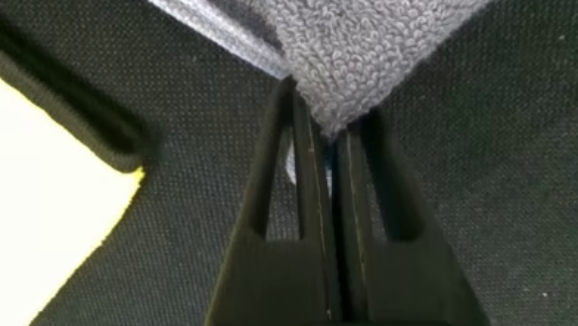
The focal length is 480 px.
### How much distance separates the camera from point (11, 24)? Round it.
Roughly 0.13 m

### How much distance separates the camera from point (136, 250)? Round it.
Roughly 0.16 m

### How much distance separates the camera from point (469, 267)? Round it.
Roughly 0.15 m

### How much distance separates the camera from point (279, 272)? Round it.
Roughly 0.09 m

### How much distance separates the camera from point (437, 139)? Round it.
Roughly 0.13 m

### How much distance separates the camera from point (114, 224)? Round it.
Roughly 0.15 m

